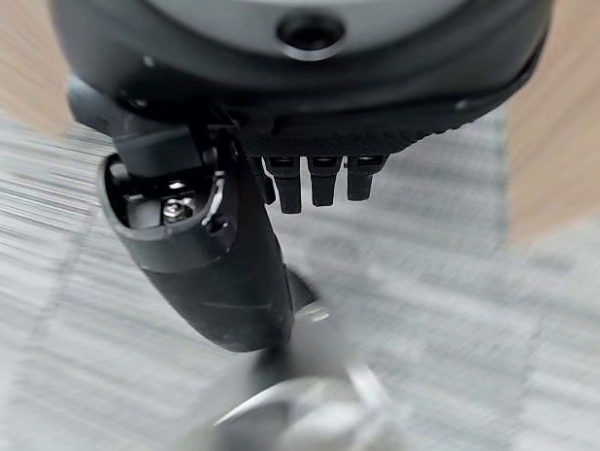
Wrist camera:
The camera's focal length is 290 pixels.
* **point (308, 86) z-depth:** 52 millimeters
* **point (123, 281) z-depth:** 608 millimeters
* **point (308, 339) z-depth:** 156 millimeters
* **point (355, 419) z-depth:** 173 millimeters
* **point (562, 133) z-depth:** 348 millimeters
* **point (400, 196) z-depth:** 558 millimeters
